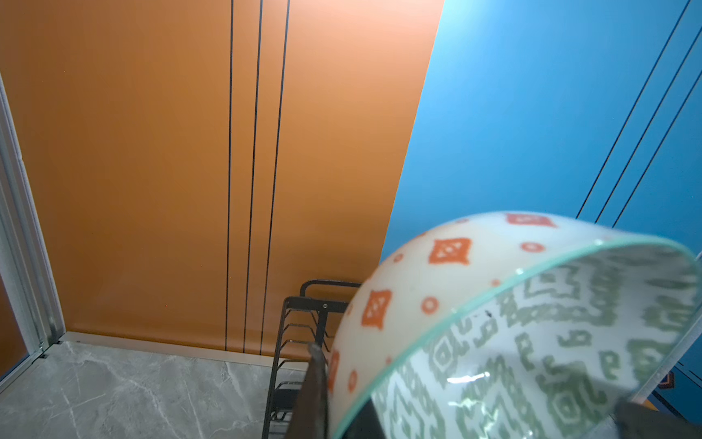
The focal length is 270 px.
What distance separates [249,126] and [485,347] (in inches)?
15.58

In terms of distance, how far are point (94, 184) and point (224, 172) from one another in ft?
0.708

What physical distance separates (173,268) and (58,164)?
0.762 feet

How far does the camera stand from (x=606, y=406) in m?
0.116

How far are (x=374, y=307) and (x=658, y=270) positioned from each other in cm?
9.2

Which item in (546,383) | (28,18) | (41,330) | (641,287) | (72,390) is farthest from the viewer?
(41,330)

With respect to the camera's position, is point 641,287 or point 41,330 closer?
point 641,287

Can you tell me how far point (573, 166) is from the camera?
1.528ft

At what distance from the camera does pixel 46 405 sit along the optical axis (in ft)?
1.316

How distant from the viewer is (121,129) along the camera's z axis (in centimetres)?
39.1

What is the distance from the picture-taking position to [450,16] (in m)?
0.369

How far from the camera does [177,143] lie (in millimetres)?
406

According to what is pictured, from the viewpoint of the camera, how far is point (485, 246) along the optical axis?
0.068 m

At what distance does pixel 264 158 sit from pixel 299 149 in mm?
57

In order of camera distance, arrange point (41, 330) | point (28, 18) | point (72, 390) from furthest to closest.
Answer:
point (41, 330) → point (72, 390) → point (28, 18)

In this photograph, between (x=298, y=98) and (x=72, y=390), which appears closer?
(x=298, y=98)

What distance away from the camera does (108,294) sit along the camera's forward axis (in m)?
0.504

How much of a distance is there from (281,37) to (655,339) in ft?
1.402

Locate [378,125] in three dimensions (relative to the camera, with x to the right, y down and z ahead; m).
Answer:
(0.040, -0.135, 0.418)

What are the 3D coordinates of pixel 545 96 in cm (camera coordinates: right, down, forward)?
(28.7, -17.2, 41.9)

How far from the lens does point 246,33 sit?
0.357m

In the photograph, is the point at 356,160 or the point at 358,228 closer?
the point at 356,160

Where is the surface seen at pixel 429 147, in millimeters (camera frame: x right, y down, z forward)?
(122, -108, 437)
